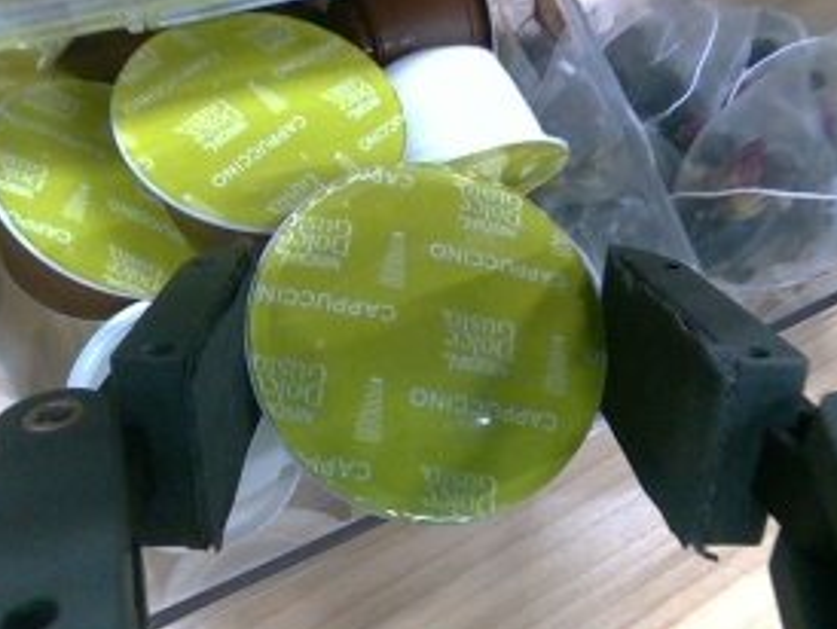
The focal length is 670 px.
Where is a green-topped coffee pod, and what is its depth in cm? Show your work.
Position in the image: (426, 322)
Edge pixels: (426, 166), (426, 520)
Size in the image = 520 - 166 = 354 px
Real size ≈ 4.8 cm
Distance from the camera = focal length * real size / size in the image = 670 * 4.8 / 354 = 9.1 cm
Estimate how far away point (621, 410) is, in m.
0.092
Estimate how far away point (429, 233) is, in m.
0.091
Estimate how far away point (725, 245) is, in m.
0.157
